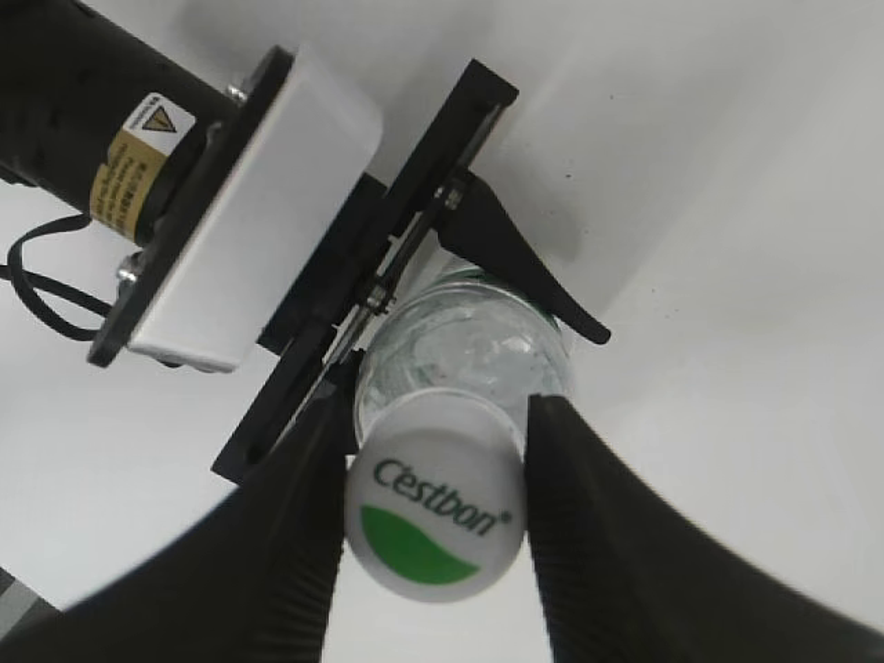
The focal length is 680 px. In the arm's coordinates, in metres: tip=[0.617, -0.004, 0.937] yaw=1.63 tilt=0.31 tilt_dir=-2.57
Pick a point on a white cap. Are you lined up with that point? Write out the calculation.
White cap: at (435, 522)
Going straight down, the gripper lands at: (439, 448)
Error right in the image ≈ 0.003 m
Error up in the image ≈ -0.002 m
Image right, in the arm's axes = (cos(yaw), sin(yaw)) = (cos(1.63), sin(1.63)) = (-0.059, 0.998)
Image up, in the arm's axes = (-sin(yaw), cos(yaw)) = (-0.998, -0.059)
Move = error right * image right + error up * image up = 0.003 * (-0.059, 0.998) + (-0.002) * (-0.998, -0.059) = (0.002, 0.003) m
Goal = tip + move = (0.617, -0.004) + (0.002, 0.003) = (0.619, -0.001) m
Distance to move = sqrt(0.002^2 + 0.003^2) = 0.004 m
Lined up (within 0.02 m)? 0.004 < 0.02, so yes
